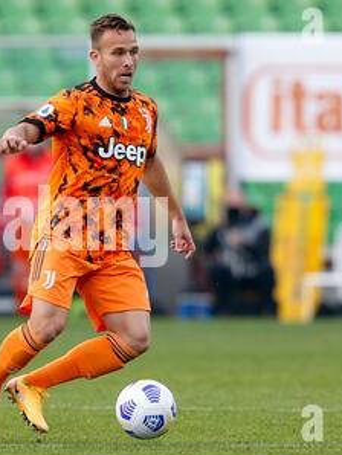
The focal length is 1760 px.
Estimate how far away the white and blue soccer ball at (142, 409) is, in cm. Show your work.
Opposite edges: (114, 409), (177, 409)
True size: about 27.6 cm
Size in pixels = 177 - 114 = 63 px
Distance = focal length * true size / size in pixels = 1760 * 27.6 / 63 = 771.0 cm
